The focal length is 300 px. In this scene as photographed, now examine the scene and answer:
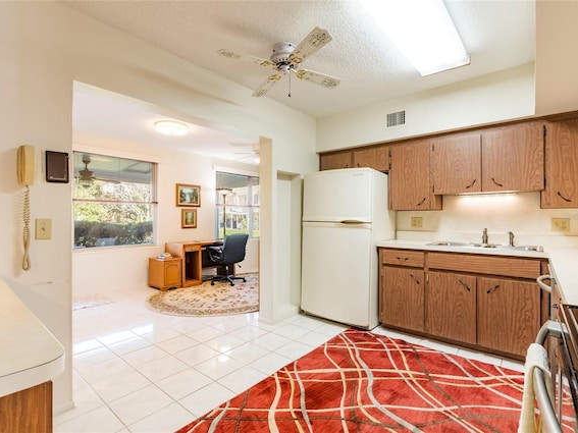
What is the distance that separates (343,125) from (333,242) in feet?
4.86

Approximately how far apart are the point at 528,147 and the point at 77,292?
5.68 m

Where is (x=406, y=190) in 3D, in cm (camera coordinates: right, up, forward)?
(129, 29, 340)

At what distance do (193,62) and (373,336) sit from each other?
305 centimetres

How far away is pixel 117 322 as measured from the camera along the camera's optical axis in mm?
3333

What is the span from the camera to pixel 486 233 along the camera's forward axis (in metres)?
3.12

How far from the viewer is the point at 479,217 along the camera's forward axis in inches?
126

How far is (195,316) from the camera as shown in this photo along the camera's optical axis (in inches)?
142

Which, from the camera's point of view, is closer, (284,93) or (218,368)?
(218,368)

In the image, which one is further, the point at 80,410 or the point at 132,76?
the point at 132,76

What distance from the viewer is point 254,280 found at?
225 inches

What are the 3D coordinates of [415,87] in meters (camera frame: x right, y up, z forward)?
(1.26, 1.30, 3.08)

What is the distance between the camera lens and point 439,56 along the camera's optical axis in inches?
97.4

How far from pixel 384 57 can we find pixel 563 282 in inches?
79.3

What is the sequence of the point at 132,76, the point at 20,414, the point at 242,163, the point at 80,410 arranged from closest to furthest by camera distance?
the point at 20,414 → the point at 80,410 → the point at 132,76 → the point at 242,163

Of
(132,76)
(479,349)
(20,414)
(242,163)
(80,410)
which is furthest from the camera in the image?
(242,163)

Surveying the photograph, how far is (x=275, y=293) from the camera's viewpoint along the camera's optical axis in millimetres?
3432

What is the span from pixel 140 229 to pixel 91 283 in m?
1.12

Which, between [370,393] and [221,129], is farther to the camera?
[221,129]

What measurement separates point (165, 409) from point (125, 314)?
7.11 feet

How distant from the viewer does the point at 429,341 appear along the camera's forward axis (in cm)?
296

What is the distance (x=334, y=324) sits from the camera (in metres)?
3.42

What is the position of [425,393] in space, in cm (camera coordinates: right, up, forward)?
(92, -120, 208)
